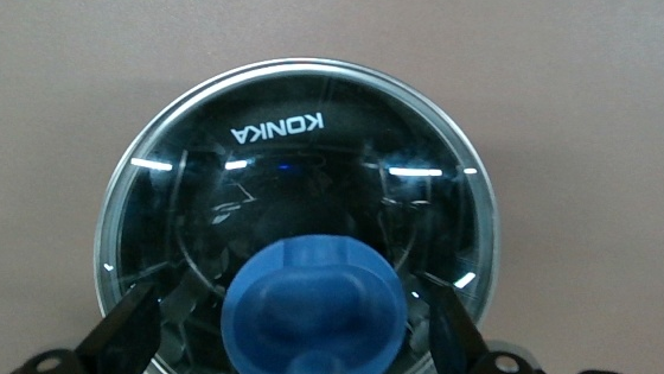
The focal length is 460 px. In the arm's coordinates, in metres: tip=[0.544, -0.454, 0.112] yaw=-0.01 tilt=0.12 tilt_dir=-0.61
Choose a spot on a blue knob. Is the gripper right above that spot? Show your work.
Blue knob: at (312, 318)
Spot straight below the gripper: (296, 295)
Gap right in the image: about 0.005 m
Gap up in the image: about -0.004 m
Image right, in the arm's axes = (cos(yaw), sin(yaw)) = (cos(-0.01), sin(-0.01)) = (1.000, -0.010)
Image up, in the arm's axes = (-sin(yaw), cos(yaw)) = (0.010, 1.000)
Move = gap right * image right + gap up * image up = 0.005 * (1.000, -0.010) + (-0.004) * (0.010, 1.000) = (0.005, -0.004) m
New position = tip + move = (0.544, -0.454) + (0.005, -0.004) = (0.549, -0.458) m
Length of the move = sqrt(0.005^2 + (-0.004)^2) = 0.006 m
Lined up (within 0.02 m)? 0.006 < 0.02, so yes
